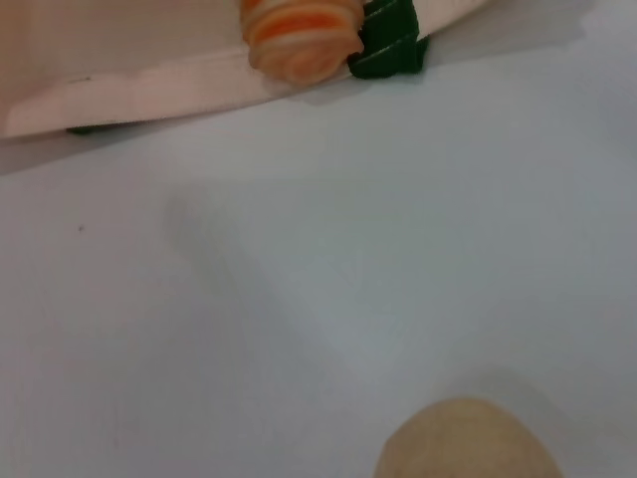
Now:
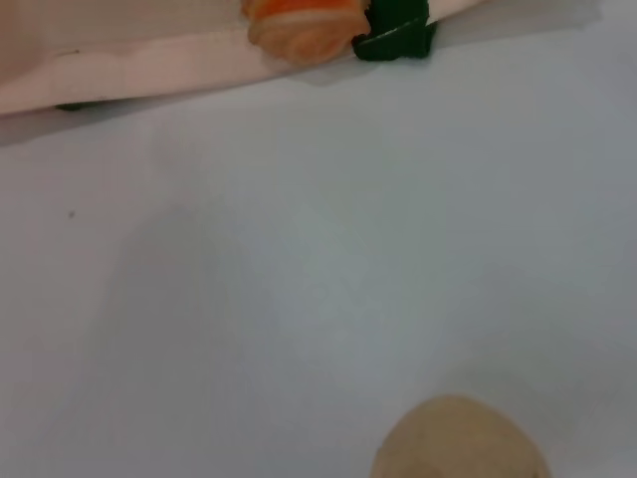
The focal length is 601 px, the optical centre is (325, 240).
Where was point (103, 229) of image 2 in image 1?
[111, 244]
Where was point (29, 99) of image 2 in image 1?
[43, 123]
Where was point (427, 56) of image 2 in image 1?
[420, 71]
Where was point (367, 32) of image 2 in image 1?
[361, 50]
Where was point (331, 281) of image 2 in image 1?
[331, 286]
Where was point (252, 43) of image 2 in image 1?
[253, 67]
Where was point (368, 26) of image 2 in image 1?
[361, 44]
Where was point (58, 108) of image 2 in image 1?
[70, 131]
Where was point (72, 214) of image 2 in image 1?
[81, 231]
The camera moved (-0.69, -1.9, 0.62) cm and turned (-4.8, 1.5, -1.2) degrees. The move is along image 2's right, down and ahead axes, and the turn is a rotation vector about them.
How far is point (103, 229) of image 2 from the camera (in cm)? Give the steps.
In image 1: (111, 244)
Lens distortion: small
Corrected for the turn = (111, 244) rotated by (4.8, -1.5, 1.2) degrees = (93, 189)
Disparity in y = 189 − 229 = -40 px
Pixels from centre = 189 − 240 = -51 px
Depth = (focal length × move down − pixels from centre × move ahead) ÷ disparity = (601 × (-1.9) − (-51) × 0.62) ÷ (-40) = (-1141.9 − (-31.62)) ÷ (-40) = -1110.28 ÷ (-40) = 27.8 cm
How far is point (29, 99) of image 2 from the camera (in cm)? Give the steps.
In image 1: (43, 123)
Lens distortion: small
Corrected for the turn = (43, 123) rotated by (4.8, -1.5, 1.2) degrees = (21, 62)
Disparity in y = 62 − 99 = -37 px
Pixels from centre = 62 − 240 = -178 px
Depth = (focal length × move down − pixels from centre × move ahead) ÷ disparity = (601 × (-1.9) − (-178) × 0.62) ÷ (-37) = (-1141.9 − (-110.36)) ÷ (-37) = -1031.54 ÷ (-37) = 27.9 cm
